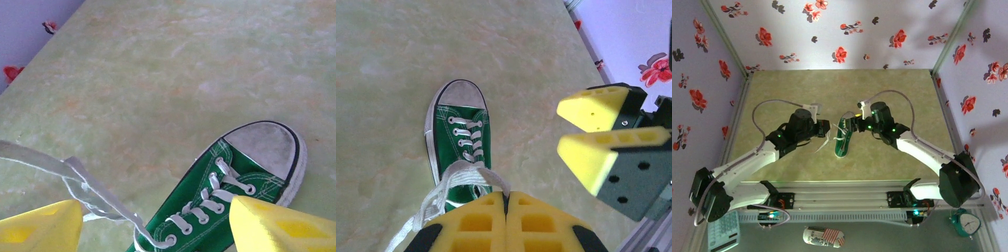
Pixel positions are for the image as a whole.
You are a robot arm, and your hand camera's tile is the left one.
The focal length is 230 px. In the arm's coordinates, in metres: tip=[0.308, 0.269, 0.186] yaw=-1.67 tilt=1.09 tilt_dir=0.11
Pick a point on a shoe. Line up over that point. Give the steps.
Shoe: pixel (220, 210)
Going straight down, the gripper lands at: (215, 244)
Error right in the image ≈ 0.011 m
Error up in the image ≈ 0.024 m
Image right, in the arm's axes = (cos(yaw), sin(yaw)) = (cos(-1.67), sin(-1.67)) = (-0.099, -0.995)
Image up, in the arm's axes = (-sin(yaw), cos(yaw)) = (0.995, -0.099)
Move = error right × image right + error up × image up = 0.011 × (-0.099, -0.995) + 0.024 × (0.995, -0.099) = (0.023, -0.013) m
Goal = tip + move = (0.308, 0.269) + (0.023, -0.013) = (0.331, 0.256) m
Distance to move = √(0.023² + (-0.013)²) = 0.026 m
Lined up to begin with (within 0.02 m)? 0.026 ≥ 0.02, so no
